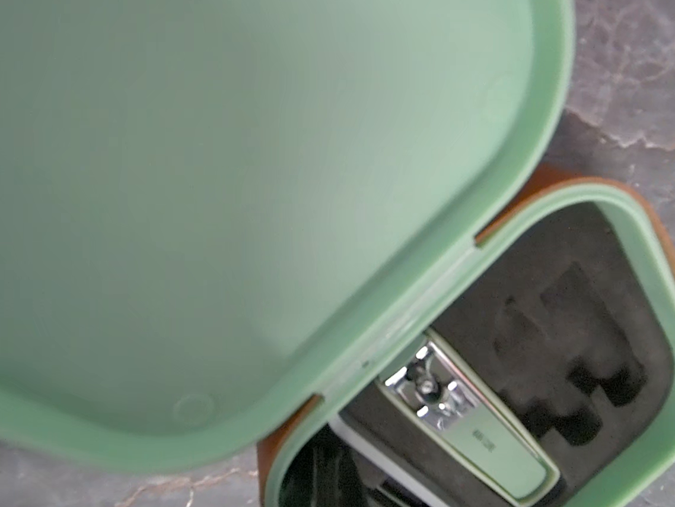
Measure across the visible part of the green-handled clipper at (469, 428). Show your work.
True span ≈ 1.9 cm
Edges: (448, 450), (499, 400)
Span in pixels = √((499 - 448)² + (450 - 400)²) = 71 px
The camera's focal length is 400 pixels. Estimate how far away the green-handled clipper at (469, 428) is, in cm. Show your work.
Distance from the camera = focal length · true span / span in pixels = 400 · 1.9 / 71 = 10.7 cm
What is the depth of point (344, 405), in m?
0.10
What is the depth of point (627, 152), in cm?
10.1
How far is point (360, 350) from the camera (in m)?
0.09
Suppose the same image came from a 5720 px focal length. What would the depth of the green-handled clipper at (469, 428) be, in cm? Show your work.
Distance from the camera = focal length · true span / span in pixels = 5720 · 1.9 / 71 = 153.1 cm
